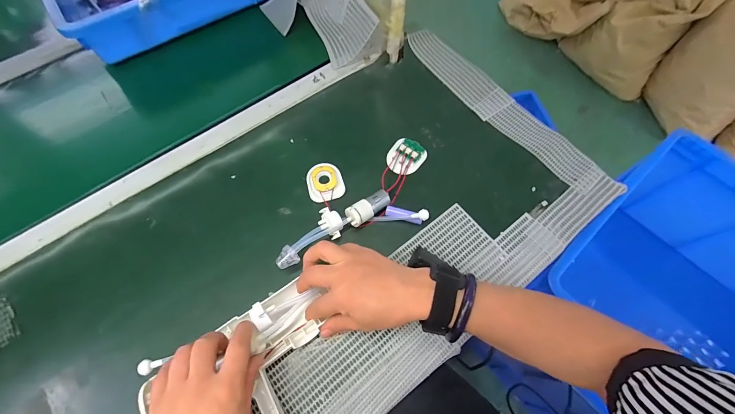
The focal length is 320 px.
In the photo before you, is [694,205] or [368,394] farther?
[694,205]

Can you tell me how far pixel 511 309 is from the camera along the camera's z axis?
0.303 m

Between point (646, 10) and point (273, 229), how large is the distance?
5.259 ft

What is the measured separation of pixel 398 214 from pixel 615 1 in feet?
5.250

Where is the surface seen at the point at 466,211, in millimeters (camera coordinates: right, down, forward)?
(135, 7, 440)

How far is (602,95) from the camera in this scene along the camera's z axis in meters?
1.392

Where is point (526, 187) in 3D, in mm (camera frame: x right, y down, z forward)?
(225, -28, 456)

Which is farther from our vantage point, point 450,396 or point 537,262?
point 450,396

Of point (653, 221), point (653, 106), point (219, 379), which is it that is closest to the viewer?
point (219, 379)

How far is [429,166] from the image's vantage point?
46.9 centimetres

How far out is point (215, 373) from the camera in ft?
0.913

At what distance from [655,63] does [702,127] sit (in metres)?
0.323

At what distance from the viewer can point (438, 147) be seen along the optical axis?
48.3cm

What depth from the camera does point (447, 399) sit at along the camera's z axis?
46.5 cm

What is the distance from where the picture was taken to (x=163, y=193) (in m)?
0.431

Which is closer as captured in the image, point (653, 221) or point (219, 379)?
point (219, 379)

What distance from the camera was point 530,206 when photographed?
0.443 metres

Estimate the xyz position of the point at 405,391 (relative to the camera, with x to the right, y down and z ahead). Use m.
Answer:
(0.042, 0.204, 0.356)

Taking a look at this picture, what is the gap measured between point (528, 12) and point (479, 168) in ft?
5.070

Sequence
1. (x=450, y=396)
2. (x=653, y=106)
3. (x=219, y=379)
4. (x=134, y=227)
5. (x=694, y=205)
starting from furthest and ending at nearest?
1. (x=653, y=106)
2. (x=694, y=205)
3. (x=450, y=396)
4. (x=134, y=227)
5. (x=219, y=379)

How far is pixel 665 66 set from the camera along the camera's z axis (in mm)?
1281

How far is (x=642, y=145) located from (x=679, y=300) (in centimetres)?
84.2

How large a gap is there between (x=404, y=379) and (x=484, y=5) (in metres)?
2.095
